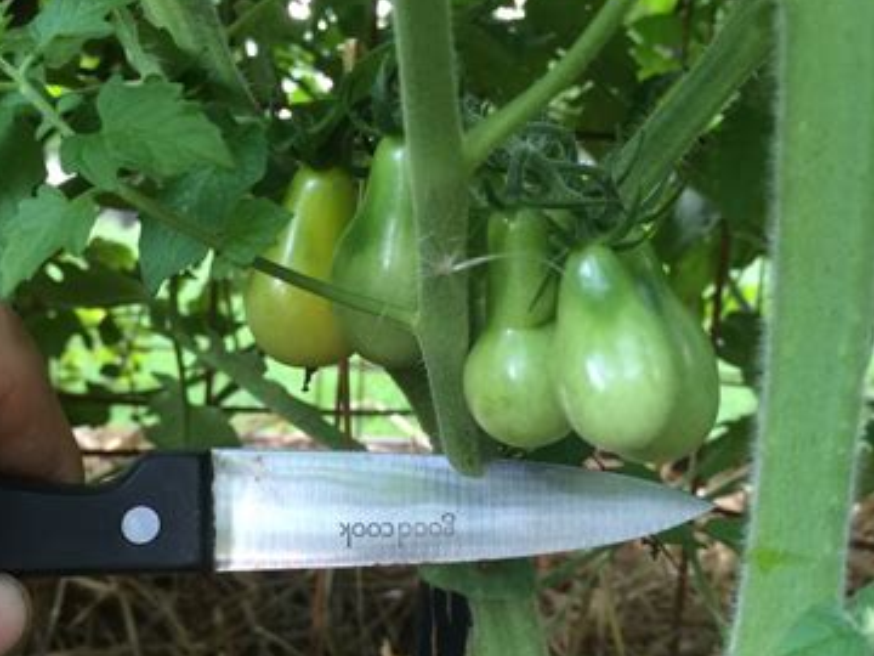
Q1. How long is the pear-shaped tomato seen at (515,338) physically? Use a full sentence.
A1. From one end to the other, the pear-shaped tomato seen at (515,338) is roughly 4.0 cm.

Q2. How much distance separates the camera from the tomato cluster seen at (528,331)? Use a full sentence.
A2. The range from the camera to the tomato cluster seen at (528,331) is 37.9 cm.

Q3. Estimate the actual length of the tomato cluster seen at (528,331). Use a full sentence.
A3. From one end to the other, the tomato cluster seen at (528,331) is roughly 7.9 cm.

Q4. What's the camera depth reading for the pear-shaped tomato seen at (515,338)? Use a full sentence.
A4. As far as I can tell, the pear-shaped tomato seen at (515,338) is 37.6 cm from the camera.

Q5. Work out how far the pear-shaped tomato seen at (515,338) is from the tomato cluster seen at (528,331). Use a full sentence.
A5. The distance of the pear-shaped tomato seen at (515,338) from the tomato cluster seen at (528,331) is about 0.3 cm.

